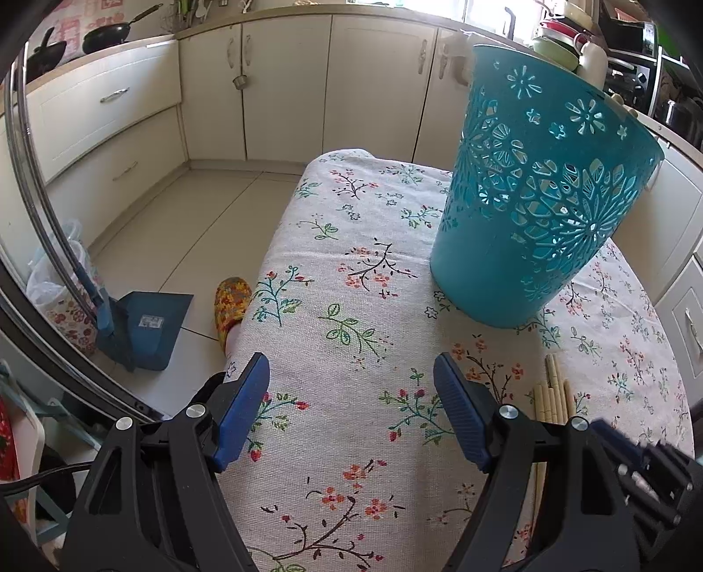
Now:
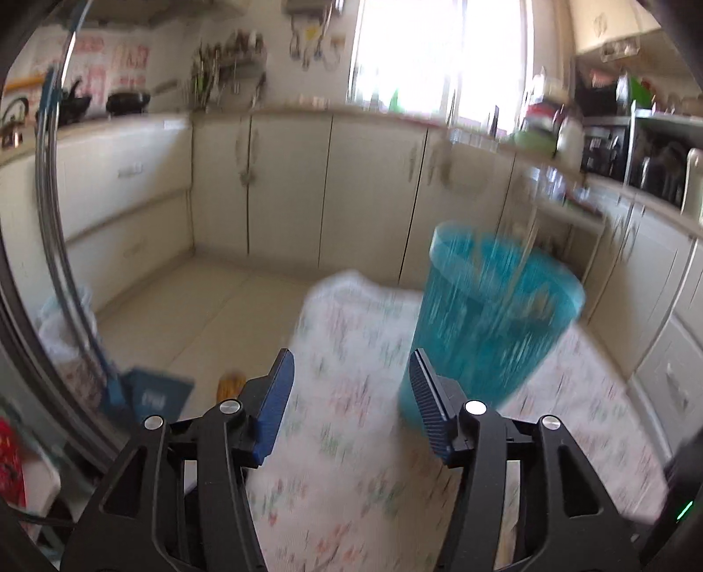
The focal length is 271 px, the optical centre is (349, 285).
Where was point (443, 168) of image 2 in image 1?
[456, 63]
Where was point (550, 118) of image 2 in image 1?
[571, 37]
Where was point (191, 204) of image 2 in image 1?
[183, 117]
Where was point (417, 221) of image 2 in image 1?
[428, 113]
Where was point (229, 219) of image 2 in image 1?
[224, 125]
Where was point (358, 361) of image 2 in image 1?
[375, 223]
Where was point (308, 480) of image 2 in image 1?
[309, 385]
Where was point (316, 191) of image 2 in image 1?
[317, 86]
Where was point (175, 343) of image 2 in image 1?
[172, 258]
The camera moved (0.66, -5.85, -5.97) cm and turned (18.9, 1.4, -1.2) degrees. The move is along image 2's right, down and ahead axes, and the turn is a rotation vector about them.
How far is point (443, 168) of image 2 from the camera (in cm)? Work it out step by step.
Same point in image 1: (456, 63)
Lens distortion: too large to triangulate
Estimated depth ≈ 87.1 cm
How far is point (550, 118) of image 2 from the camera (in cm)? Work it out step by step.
Same point in image 1: (571, 37)
Lens distortion: too large to triangulate
Estimated depth ≈ 81.0 cm
